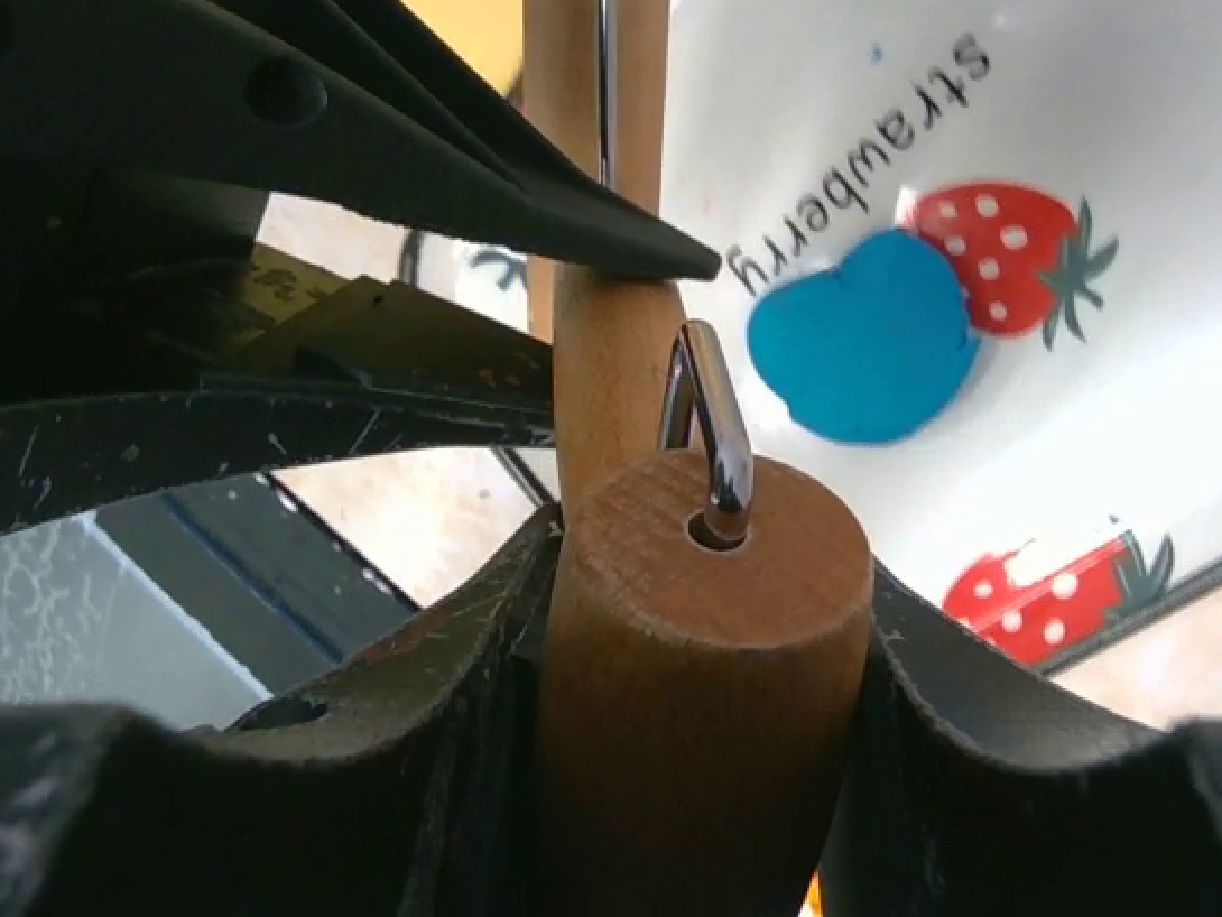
Leave the leftmost of the two items and take the other. Which one gets taken, the wooden roller handle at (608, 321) or the blue dough?
Options: the wooden roller handle | the blue dough
the blue dough
Which way should I push the wooden roller handle to get it farther from the blue dough: left or right, from the camera's view?
Options: left | right
left
In the OpenGL convention, where the camera looks down the negative z axis, which object has the more negative z value, the blue dough or the wooden roller handle?
Options: the wooden roller handle | the blue dough
the blue dough
